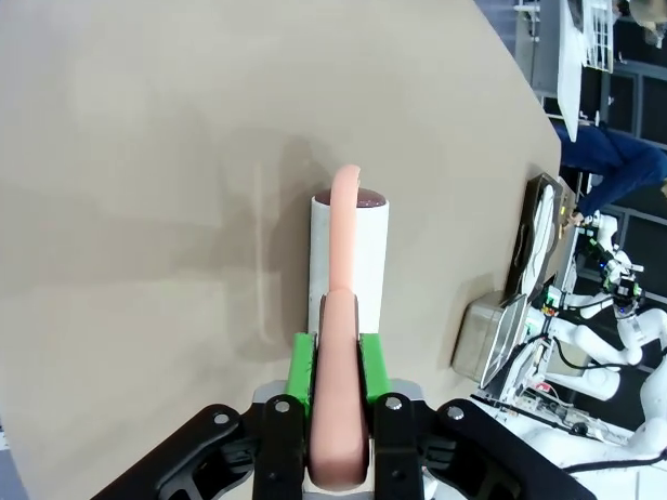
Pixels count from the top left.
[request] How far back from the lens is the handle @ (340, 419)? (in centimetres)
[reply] 11.1 centimetres
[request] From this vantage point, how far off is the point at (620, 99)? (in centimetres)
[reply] 354.8 centimetres
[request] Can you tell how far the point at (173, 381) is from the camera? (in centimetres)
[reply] 18.7 centimetres
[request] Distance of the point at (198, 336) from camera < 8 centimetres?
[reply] no
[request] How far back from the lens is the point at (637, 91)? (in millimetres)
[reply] 3355 millimetres
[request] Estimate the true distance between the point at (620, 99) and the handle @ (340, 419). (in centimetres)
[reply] 518.9 centimetres
